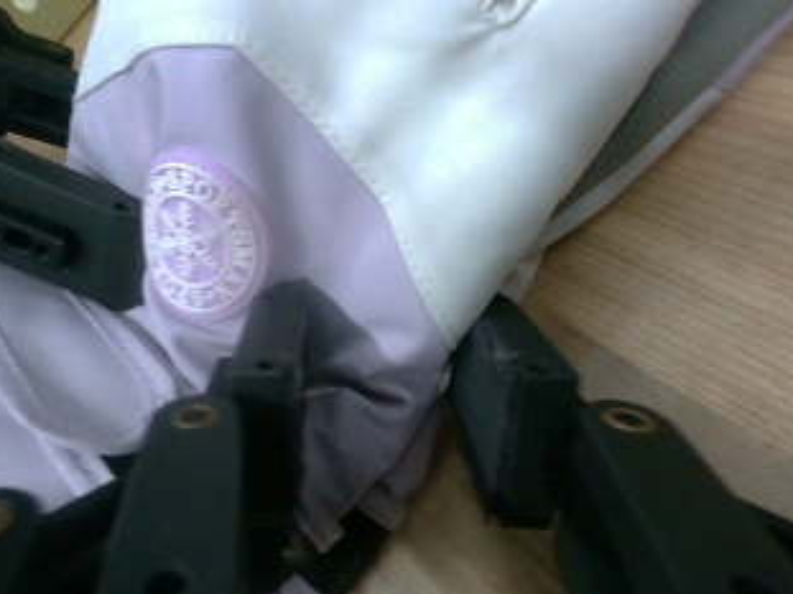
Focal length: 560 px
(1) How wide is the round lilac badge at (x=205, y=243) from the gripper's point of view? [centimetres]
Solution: 2.0 cm
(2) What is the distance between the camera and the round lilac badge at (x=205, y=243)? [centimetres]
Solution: 9.0 cm
